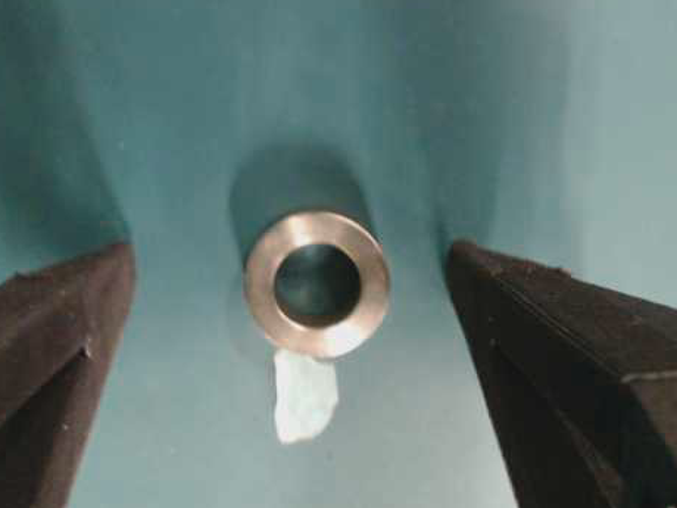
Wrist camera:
The distance between the lens and the pale tape scrap at (302, 395) is 15.6 centimetres.
The washer at (317, 281) has a depth from the camera of 15.2 centimetres.
Along the camera's viewing axis, the surface at (209, 502) is 16.0 centimetres out.
The segment joining the washer at (317, 281) and the pale tape scrap at (302, 395) has a length of 2.0 centimetres.
